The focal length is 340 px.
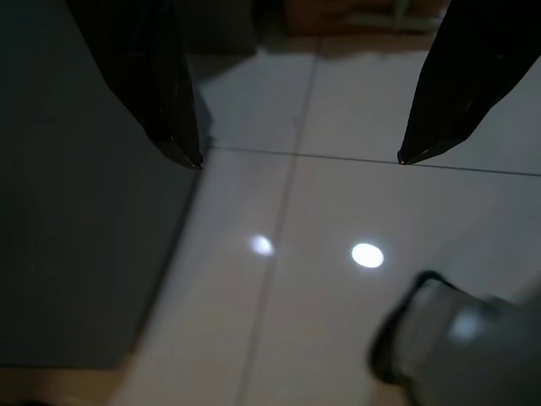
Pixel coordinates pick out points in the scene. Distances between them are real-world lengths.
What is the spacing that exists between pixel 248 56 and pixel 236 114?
180mm

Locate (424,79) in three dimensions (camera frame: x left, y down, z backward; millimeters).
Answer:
(-49, -41, -105)

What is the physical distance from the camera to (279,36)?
886mm

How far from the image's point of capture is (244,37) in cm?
81.9

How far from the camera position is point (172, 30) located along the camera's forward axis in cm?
7.4

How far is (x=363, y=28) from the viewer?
0.81 meters

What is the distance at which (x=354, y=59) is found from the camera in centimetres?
82.2

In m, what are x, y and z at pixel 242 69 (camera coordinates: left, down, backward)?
(0.074, -0.358, -0.857)

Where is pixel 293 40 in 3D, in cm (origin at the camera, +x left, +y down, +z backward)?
(-6.0, -44.4, -87.6)

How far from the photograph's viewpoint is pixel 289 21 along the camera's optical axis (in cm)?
81.5

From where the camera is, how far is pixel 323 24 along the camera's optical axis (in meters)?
0.81

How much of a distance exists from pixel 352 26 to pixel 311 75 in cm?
15.1

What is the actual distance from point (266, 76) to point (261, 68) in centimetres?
3.1

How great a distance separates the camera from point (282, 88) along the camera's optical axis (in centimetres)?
82.3

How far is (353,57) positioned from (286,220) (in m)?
0.45

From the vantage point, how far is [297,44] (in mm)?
868
